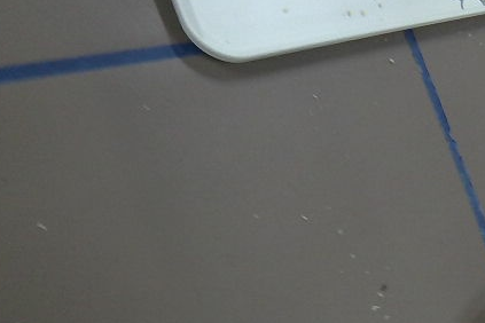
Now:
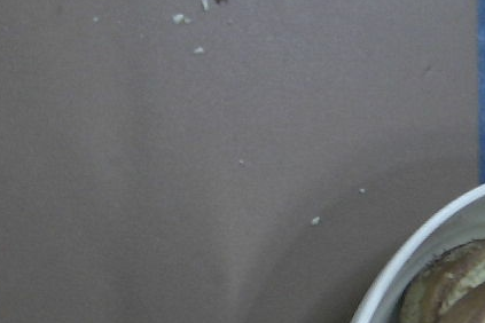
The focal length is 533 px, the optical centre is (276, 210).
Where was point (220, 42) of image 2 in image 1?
[404, 307]
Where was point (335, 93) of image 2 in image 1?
[450, 300]
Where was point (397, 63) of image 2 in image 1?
[466, 269]
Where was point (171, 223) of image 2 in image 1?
out of view
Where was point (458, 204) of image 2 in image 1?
out of view
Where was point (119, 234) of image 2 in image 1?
out of view
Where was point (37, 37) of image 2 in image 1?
out of view
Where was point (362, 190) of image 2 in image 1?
out of view
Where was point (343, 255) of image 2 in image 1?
out of view
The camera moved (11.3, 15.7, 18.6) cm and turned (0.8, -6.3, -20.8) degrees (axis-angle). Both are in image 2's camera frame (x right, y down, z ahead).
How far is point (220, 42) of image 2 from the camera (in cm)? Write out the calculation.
Match in image 1: (404, 307)
Lens distortion: small
With the camera's turn undone = (404, 307) rotated by (-0.8, 6.3, 20.8) degrees = (421, 369)
Shift in y = 369 - 42 = 327 px
Pixels from centre = 369 - 210 = 159 px
Depth = (focal length · move down - pixels from centre · move ahead) / shift = (533 · 15.7 - 159 · 18.6) / 327 = (8368.1 - 2957.4) / 327 = 5410.7 / 327 = 16.5 cm
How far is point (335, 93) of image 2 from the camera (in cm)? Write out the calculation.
Match in image 1: (450, 300)
Lens distortion: small
With the camera's turn undone = (450, 300) rotated by (-0.8, 6.3, 20.8) degrees = (469, 380)
Shift in y = 380 - 93 = 287 px
Pixels from centre = 380 - 210 = 170 px
Depth = (focal length · move down - pixels from centre · move ahead) / shift = (533 · 15.7 - 170 · 18.6) / 287 = (8368.1 - 3162) / 287 = 5206.1 / 287 = 18.1 cm
